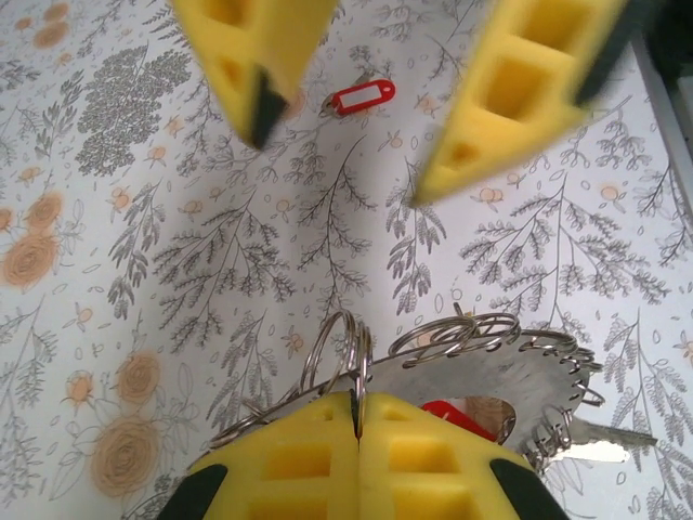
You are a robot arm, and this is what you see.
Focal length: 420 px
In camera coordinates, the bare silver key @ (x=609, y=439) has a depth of 19.1 cm.
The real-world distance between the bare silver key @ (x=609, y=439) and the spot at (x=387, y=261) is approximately 14.1 cm.
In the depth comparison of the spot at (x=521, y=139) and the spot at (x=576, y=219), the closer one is the spot at (x=521, y=139).
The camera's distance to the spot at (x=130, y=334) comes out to 26.3 cm.
